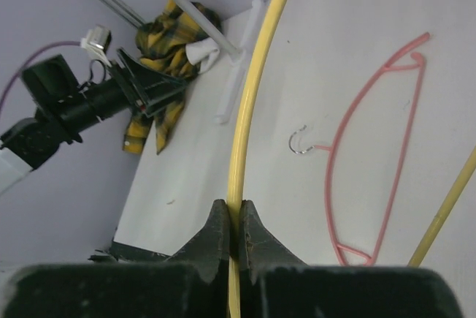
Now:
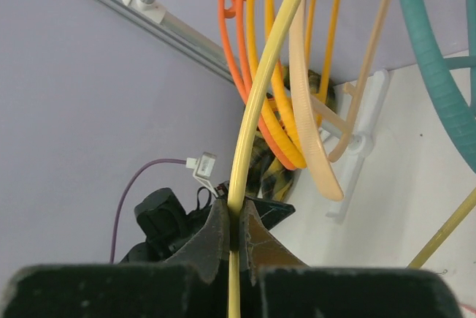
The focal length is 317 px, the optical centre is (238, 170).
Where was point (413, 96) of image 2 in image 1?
[282, 16]
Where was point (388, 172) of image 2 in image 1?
[263, 75]
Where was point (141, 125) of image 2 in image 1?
[17, 37]
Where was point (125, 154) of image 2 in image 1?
out of view
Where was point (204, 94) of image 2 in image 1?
[93, 22]
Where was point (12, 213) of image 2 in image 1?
out of view
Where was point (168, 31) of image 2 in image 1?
out of view
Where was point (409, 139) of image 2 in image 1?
[279, 47]
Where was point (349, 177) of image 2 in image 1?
[232, 84]
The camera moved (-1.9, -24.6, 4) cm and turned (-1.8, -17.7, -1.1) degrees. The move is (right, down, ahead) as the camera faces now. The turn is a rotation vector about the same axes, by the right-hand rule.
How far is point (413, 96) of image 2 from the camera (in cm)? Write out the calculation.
Same point in image 1: (282, 16)
Lens distortion: small
Corrected for the turn = (282, 16) rotated by (1.8, 17.7, 1.1) degrees = (395, -11)
Disparity in y = -11 - 96 = -107 px
Pixels from centre = -11 - 170 = -181 px
Depth = (focal length * move down - pixels from centre * move ahead) / disparity = (317 * (-24.6) - (-181) * 4) / (-107) = (-7798.2 - (-724)) / (-107) = -7074.2 / (-107) = 66.1 cm
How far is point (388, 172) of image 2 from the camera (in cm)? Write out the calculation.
Same point in image 1: (263, 75)
Lens distortion: small
Corrected for the turn = (263, 75) rotated by (1.8, 17.7, 1.1) degrees = (370, 58)
Disparity in y = 58 - 172 = -114 px
Pixels from centre = 58 - 170 = -112 px
Depth = (focal length * move down - pixels from centre * move ahead) / disparity = (317 * (-24.6) - (-112) * 4) / (-114) = (-7798.2 - (-448)) / (-114) = -7350.2 / (-114) = 64.5 cm
